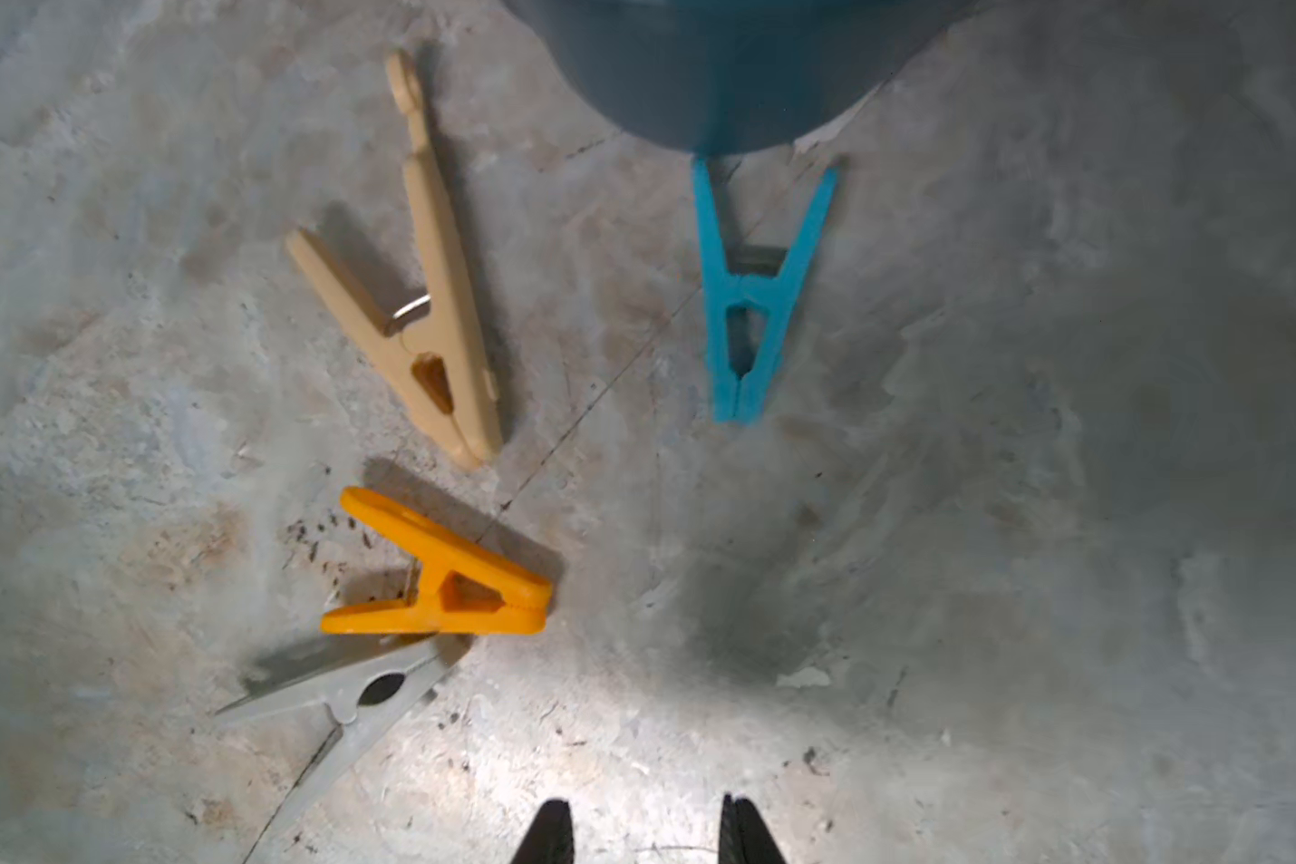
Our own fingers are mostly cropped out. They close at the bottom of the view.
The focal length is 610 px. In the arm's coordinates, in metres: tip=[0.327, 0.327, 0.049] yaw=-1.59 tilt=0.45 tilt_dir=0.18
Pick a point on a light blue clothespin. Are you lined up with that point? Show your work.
Light blue clothespin: pixel (760, 294)
Going straight down, the gripper lands at: (647, 726)
Offset right in the picture ≈ 0.022 m
Offset up in the picture ≈ 0.086 m
Picture right, in the arm's axes = (cos(yaw), sin(yaw)) = (cos(-1.59), sin(-1.59)) = (-0.019, -1.000)
Picture up, in the arm's axes = (-sin(yaw), cos(yaw)) = (1.000, -0.019)
Move = offset right × picture right + offset up × picture up = 0.022 × (-0.019, -1.000) + 0.086 × (1.000, -0.019) = (0.086, -0.024) m
Target = tip + move = (0.327, 0.327) + (0.086, -0.024) = (0.413, 0.303) m
Length of the move = √(0.086² + (-0.024)²) = 0.089 m
Lined up (within 0.02 m)? 0.089 ≥ 0.02, so no
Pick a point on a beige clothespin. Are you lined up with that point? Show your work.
Beige clothespin: pixel (429, 358)
Going straight down, the gripper lands at: (647, 726)
Offset right in the picture ≈ -0.045 m
Offset up in the picture ≈ 0.074 m
Picture right, in the arm's axes = (cos(yaw), sin(yaw)) = (cos(-1.59), sin(-1.59)) = (-0.019, -1.000)
Picture up, in the arm's axes = (-sin(yaw), cos(yaw)) = (1.000, -0.019)
Move = offset right × picture right + offset up × picture up = -0.045 × (-0.019, -1.000) + 0.074 × (1.000, -0.019) = (0.075, 0.044) m
Target = tip + move = (0.327, 0.327) + (0.075, 0.044) = (0.402, 0.371) m
Length of the move = √(0.075² + 0.044²) = 0.087 m
Lined up (within 0.02 m)? 0.087 ≥ 0.02, so no
